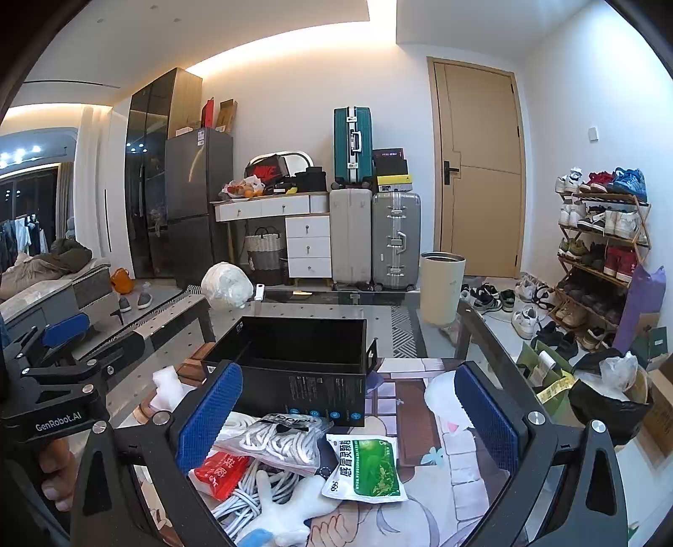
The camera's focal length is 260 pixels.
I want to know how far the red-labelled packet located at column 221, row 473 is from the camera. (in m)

It's roughly 0.15 m from the lens.

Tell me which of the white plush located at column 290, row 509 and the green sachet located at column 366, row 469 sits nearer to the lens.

The white plush, by the look of it.

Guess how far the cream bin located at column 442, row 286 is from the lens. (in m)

Approximately 0.42 m.

